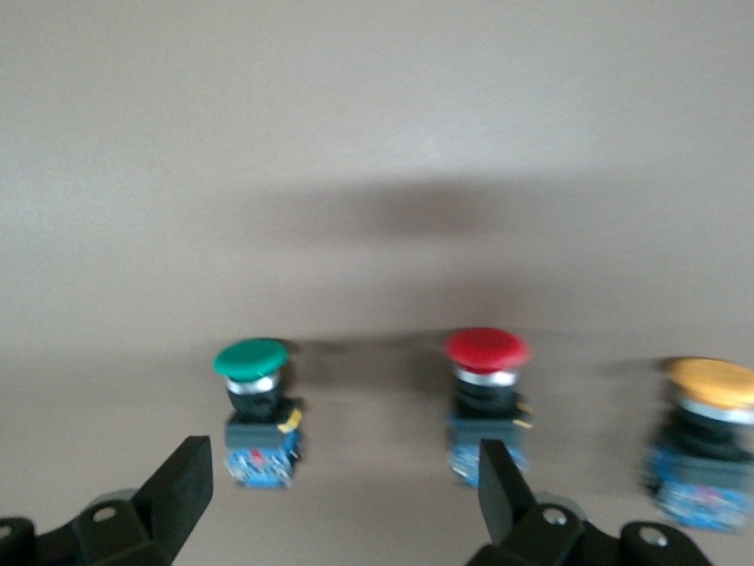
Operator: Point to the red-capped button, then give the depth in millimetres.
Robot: column 485, row 395, 227 mm
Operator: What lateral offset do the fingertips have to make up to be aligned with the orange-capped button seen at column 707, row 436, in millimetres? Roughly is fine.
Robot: 170 mm right
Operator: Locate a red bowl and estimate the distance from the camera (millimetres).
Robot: Not found
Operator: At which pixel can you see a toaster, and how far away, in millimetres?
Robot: Not found
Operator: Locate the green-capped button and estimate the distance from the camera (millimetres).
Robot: column 252, row 401, 242 mm
